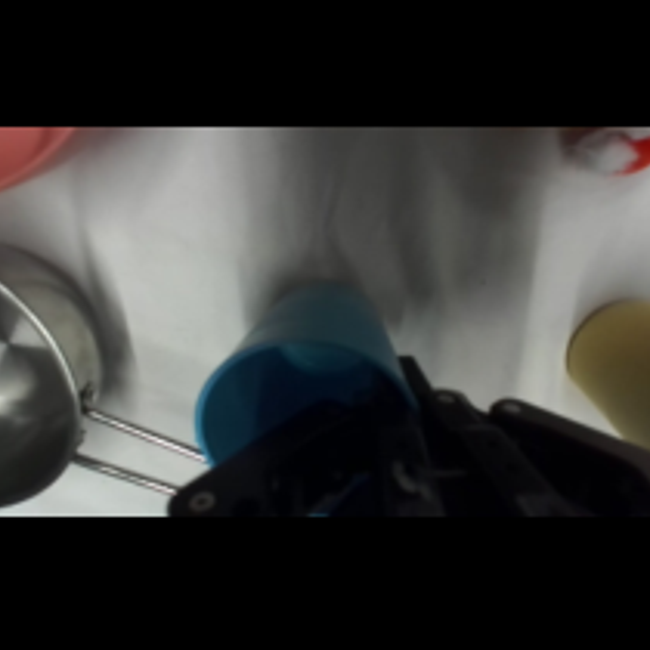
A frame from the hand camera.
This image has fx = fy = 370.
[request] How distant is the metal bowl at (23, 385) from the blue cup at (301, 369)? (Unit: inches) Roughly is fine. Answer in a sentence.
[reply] The blue cup at (301, 369) and the metal bowl at (23, 385) sit about 6 inches from each other.
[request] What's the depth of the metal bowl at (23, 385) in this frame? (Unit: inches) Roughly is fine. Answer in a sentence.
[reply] The camera is separated from the metal bowl at (23, 385) by 9 inches.
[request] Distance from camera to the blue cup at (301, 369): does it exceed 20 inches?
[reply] no
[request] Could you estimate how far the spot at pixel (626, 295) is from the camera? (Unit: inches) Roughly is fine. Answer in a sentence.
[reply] Seen from the camera, the spot at pixel (626, 295) lies at a depth of 8 inches.
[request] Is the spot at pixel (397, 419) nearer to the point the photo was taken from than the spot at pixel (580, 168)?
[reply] yes
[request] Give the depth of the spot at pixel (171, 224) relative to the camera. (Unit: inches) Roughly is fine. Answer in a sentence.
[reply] Seen from the camera, the spot at pixel (171, 224) lies at a depth of 7 inches.
